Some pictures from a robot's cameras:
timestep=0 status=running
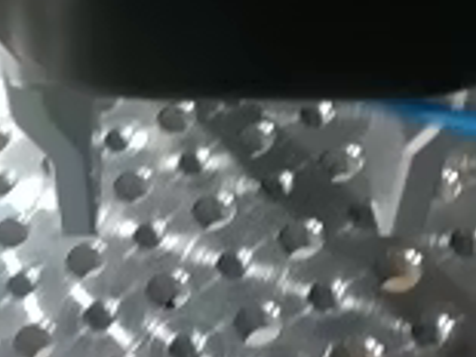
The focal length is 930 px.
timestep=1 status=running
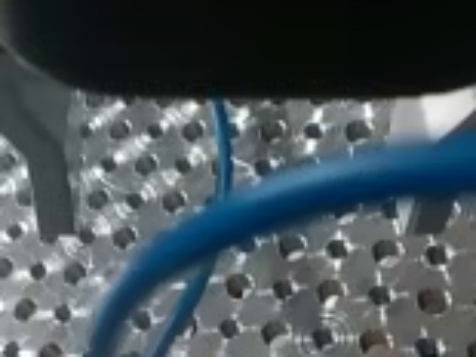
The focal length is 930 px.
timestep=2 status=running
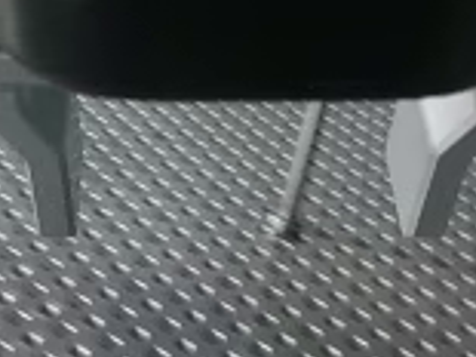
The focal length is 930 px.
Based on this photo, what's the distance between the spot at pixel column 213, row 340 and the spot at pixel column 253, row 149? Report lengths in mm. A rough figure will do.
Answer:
169mm.
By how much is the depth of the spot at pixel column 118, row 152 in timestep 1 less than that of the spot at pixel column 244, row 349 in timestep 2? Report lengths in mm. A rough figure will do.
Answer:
70mm.
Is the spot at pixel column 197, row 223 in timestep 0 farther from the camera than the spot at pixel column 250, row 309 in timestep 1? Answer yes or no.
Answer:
No.
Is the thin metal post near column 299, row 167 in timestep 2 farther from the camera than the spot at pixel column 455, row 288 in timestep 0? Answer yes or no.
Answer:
Yes.
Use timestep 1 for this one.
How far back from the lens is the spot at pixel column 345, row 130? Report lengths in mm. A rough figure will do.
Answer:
300mm.
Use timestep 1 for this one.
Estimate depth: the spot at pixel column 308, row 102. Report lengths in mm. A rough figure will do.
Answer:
310mm.
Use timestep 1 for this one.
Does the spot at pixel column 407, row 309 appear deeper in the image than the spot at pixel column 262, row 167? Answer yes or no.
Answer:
No.
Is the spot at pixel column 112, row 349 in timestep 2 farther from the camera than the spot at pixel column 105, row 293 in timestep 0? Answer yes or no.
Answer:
Yes.
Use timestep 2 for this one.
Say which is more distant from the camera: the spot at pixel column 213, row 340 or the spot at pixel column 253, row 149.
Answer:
The spot at pixel column 253, row 149.
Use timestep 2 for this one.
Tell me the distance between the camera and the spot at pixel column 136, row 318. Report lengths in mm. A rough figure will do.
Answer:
395mm.
